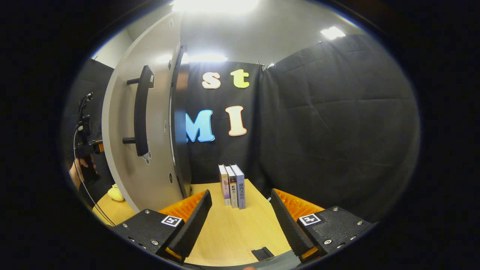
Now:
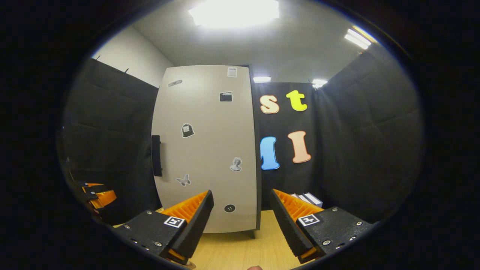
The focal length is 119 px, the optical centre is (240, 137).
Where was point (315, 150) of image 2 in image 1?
[252, 125]
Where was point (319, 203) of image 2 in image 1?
[241, 175]
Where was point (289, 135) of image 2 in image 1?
[226, 110]
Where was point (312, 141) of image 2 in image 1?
[249, 116]
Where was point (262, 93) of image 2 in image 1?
[206, 70]
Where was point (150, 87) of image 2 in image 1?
[108, 69]
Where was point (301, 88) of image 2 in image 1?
[248, 68]
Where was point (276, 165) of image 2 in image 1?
[212, 138]
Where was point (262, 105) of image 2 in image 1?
[204, 80]
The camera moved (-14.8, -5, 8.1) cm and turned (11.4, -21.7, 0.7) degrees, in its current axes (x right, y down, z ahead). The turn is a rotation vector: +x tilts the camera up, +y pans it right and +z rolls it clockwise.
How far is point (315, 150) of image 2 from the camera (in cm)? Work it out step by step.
In image 1: (252, 125)
Lens distortion: too large to triangulate
Estimated depth ≈ 88.0 cm
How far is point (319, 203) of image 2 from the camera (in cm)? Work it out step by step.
In image 1: (241, 175)
Lens distortion: too large to triangulate
Estimated depth ≈ 35.9 cm
